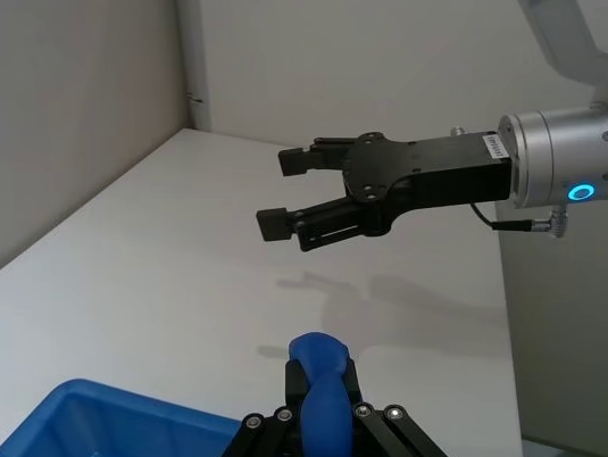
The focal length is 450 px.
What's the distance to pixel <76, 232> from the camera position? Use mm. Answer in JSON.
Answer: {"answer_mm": 506}
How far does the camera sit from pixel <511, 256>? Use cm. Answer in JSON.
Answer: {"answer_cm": 66.7}
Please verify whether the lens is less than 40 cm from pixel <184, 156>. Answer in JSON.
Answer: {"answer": false}
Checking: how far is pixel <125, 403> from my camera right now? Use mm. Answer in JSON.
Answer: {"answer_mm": 265}
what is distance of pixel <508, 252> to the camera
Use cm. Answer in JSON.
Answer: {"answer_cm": 66.7}
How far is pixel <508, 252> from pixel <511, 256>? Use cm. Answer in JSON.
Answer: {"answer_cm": 0.7}
